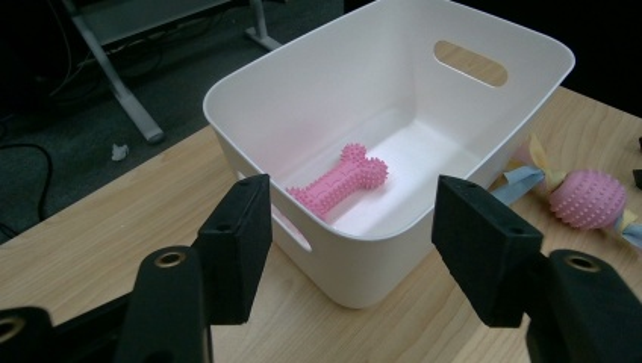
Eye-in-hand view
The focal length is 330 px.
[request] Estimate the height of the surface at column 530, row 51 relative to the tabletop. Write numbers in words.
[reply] thirteen centimetres
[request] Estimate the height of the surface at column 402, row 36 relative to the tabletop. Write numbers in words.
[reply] ten centimetres
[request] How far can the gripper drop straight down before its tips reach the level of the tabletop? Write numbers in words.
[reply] twenty centimetres
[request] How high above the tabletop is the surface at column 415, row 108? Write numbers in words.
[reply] two centimetres
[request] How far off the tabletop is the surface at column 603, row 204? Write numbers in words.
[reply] five centimetres
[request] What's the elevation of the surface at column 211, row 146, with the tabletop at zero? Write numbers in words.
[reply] zero centimetres
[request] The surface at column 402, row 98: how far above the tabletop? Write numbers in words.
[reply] three centimetres
